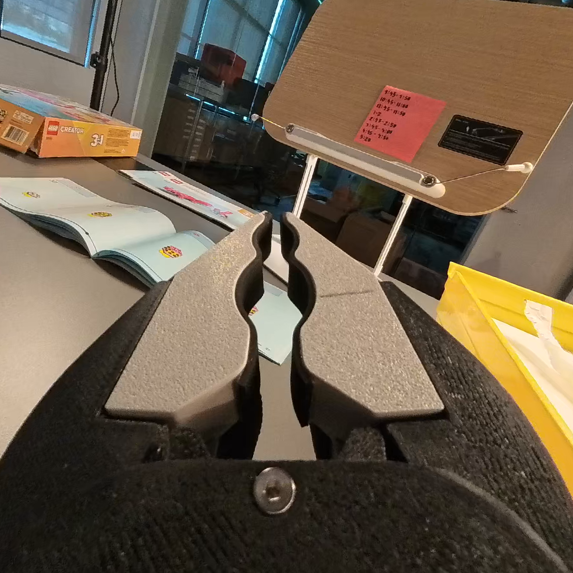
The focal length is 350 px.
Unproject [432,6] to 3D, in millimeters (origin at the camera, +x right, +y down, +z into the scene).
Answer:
(176, -341, 392)

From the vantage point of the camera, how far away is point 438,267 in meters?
4.04

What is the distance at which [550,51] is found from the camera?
13.38 inches

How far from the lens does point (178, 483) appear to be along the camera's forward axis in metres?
0.05

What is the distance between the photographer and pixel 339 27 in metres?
0.44

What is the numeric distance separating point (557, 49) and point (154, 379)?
1.572 feet

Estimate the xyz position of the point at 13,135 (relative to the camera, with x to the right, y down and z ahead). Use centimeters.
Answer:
(-38.0, -21.4, 45.6)

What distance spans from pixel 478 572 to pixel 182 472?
40 mm

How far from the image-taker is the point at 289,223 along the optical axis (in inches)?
4.76

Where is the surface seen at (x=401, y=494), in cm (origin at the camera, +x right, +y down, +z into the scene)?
(1.6, 2.9, 5.4)

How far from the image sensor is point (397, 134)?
1.309ft

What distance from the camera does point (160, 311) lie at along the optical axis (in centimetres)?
8.7

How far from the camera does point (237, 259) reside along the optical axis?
0.343ft

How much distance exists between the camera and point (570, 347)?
1.154ft
